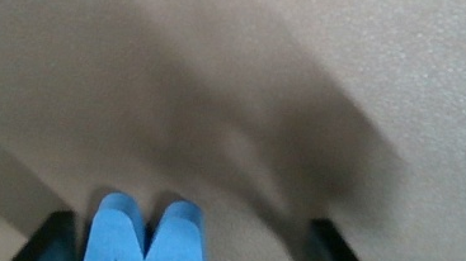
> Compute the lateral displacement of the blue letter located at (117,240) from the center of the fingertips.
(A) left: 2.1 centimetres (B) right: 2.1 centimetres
A
